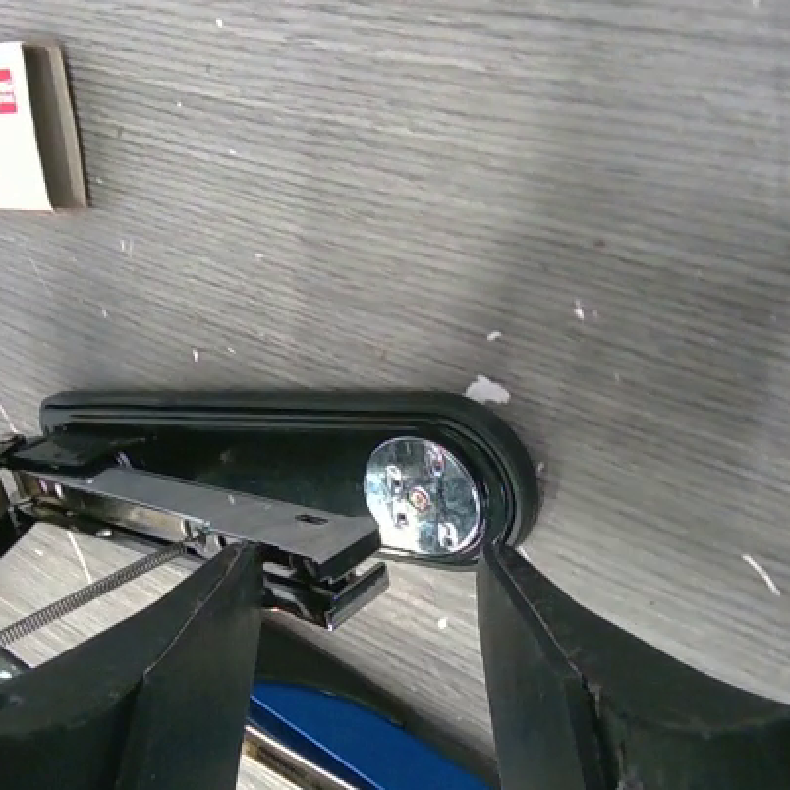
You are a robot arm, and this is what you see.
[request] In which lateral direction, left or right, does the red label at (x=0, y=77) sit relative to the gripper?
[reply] left
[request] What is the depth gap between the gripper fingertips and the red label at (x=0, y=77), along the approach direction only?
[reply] 110 millimetres
